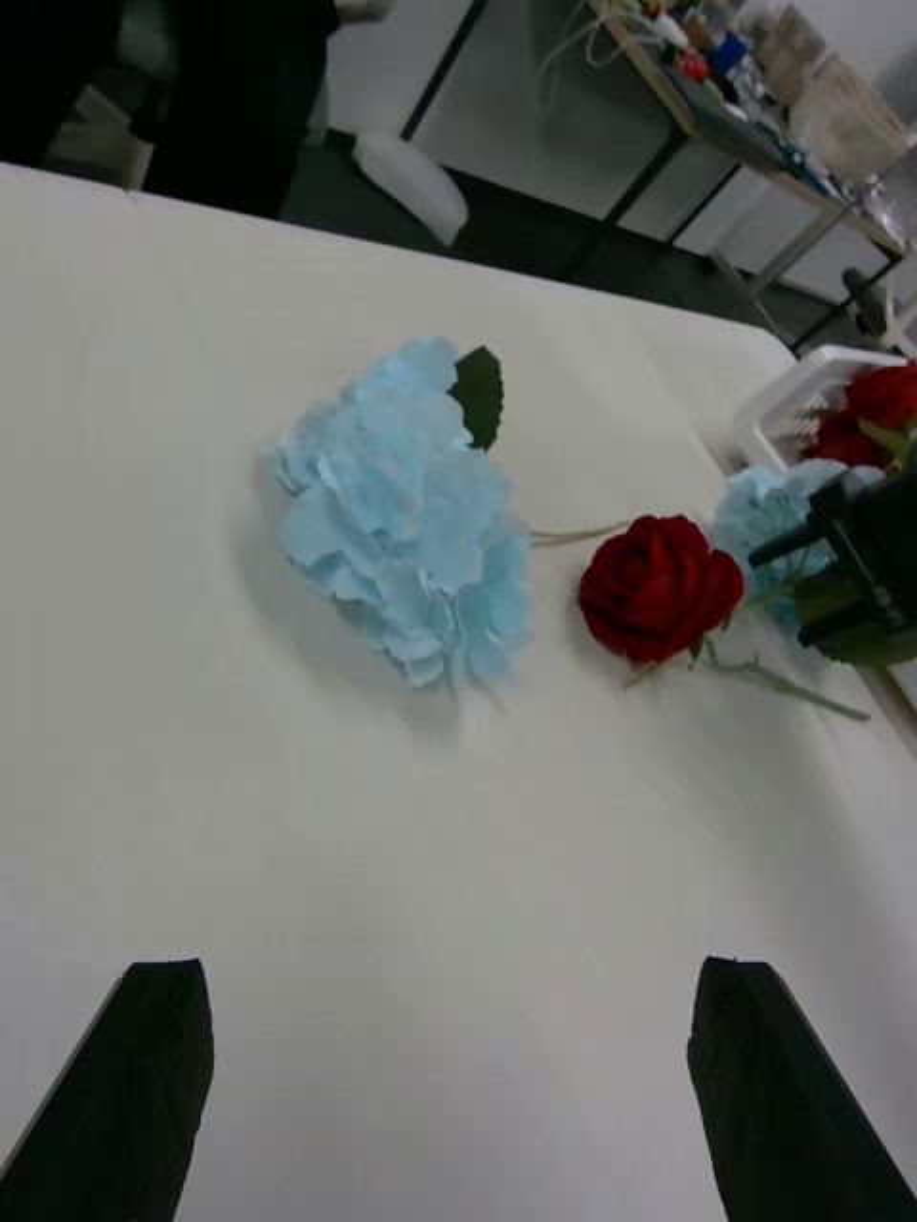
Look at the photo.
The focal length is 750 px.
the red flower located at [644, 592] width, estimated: 3.4 inches
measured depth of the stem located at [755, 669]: 21.0 inches
